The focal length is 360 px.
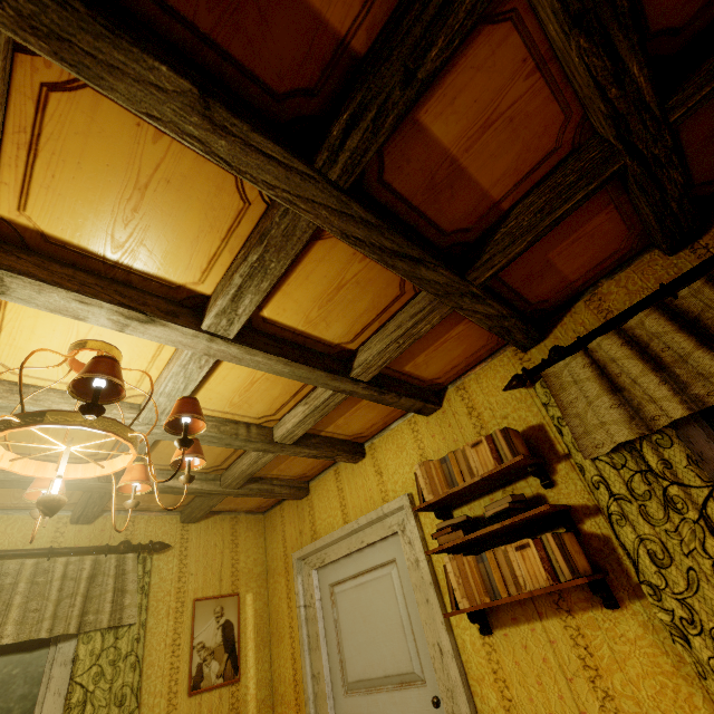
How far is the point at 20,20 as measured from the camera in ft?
2.48

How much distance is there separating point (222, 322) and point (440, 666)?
7.61 ft

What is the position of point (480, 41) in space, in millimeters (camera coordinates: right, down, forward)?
(364, -931, 1055)

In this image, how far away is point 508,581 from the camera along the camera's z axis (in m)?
1.75

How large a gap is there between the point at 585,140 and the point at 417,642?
2.87 m

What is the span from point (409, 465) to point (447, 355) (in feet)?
3.02

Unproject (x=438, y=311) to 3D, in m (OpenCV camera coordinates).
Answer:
(0.41, -0.23, 1.79)

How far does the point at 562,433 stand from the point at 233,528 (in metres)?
3.29

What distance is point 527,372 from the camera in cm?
202

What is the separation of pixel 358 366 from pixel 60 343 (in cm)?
141

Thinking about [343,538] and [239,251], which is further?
[343,538]

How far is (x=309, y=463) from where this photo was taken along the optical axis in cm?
322

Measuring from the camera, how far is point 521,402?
218cm

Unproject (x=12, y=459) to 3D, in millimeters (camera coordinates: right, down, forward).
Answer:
(-1332, 395, 1382)

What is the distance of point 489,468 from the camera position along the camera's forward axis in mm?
1976

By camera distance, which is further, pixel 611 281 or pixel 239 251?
pixel 611 281

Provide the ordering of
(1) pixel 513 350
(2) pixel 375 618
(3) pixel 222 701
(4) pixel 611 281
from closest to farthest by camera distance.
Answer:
1. (4) pixel 611 281
2. (1) pixel 513 350
3. (2) pixel 375 618
4. (3) pixel 222 701

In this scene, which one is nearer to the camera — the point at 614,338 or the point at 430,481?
the point at 614,338

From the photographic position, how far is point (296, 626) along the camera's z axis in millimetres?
3117

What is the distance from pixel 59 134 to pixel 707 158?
95.9 inches

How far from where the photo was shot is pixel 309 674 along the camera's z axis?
281 cm

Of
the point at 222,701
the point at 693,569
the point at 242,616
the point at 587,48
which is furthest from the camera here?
the point at 242,616

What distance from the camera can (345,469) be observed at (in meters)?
3.20
